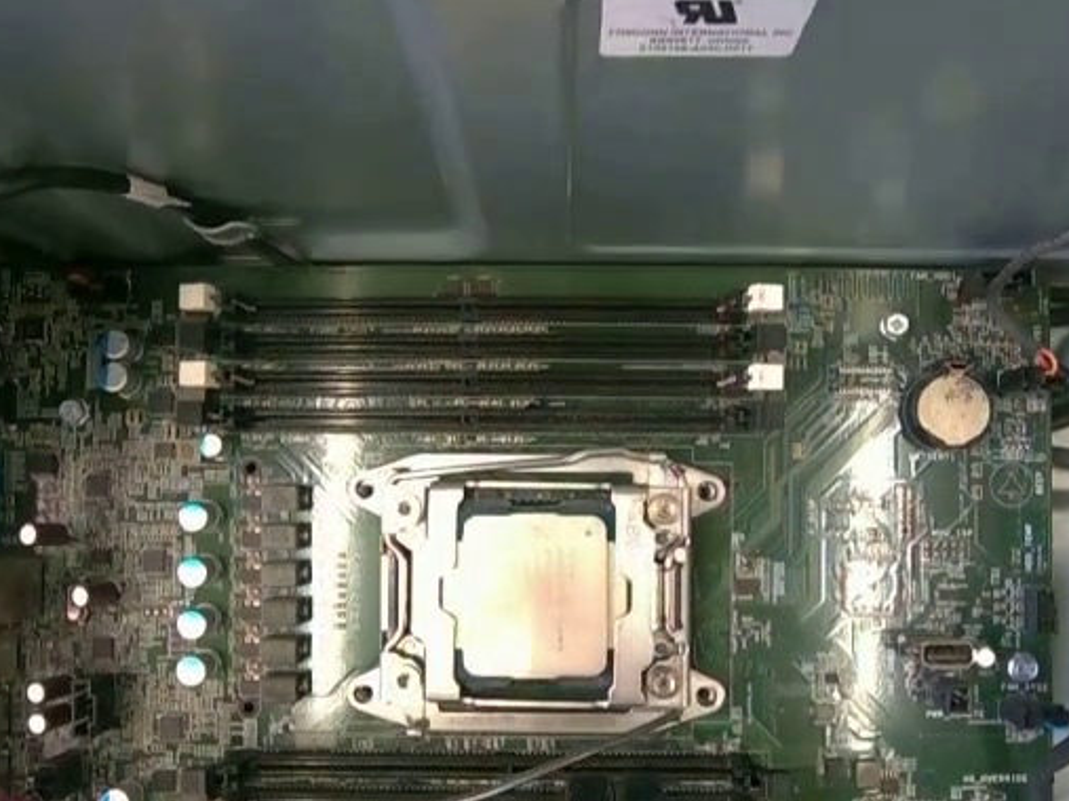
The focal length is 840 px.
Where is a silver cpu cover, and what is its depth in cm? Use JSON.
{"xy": [534, 568], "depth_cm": 22.2}
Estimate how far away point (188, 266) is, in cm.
23.3
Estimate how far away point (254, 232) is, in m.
0.21
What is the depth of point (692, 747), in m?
0.23
